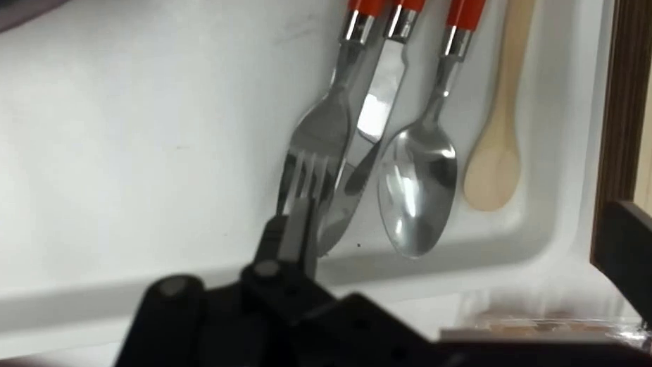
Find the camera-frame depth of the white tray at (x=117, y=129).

22.7 centimeters

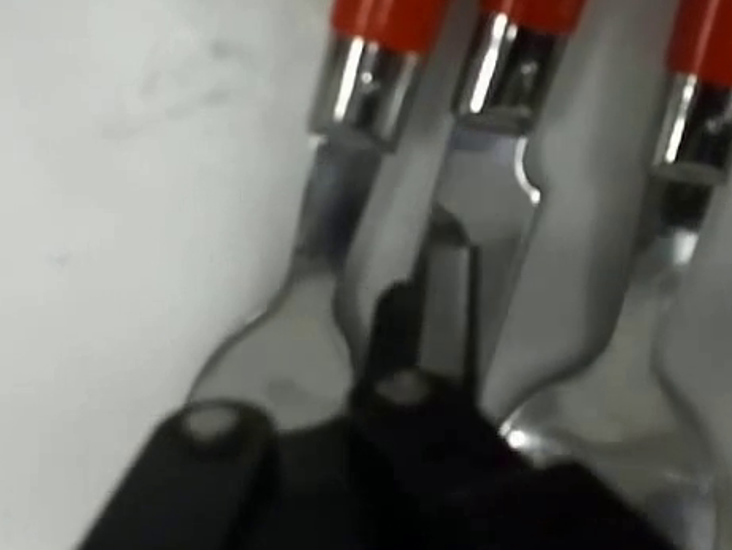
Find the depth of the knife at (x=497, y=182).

15.7 centimeters

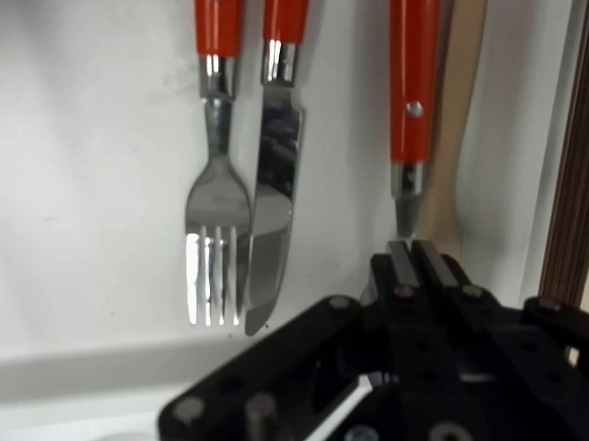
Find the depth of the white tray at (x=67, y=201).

17.5 centimeters

